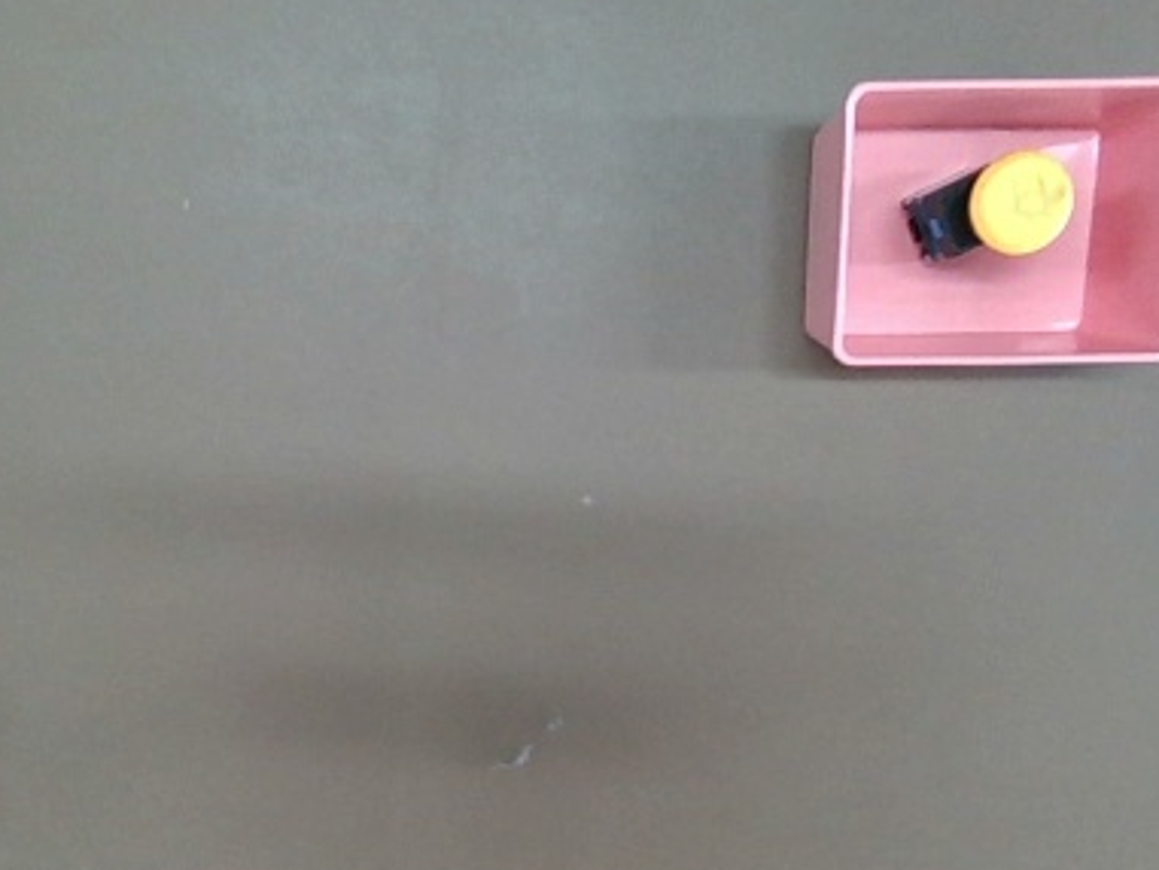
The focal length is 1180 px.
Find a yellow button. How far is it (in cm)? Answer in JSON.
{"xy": [1023, 196], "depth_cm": 45.5}
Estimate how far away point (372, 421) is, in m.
0.556
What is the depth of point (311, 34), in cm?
51.7
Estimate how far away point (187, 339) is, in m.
0.547
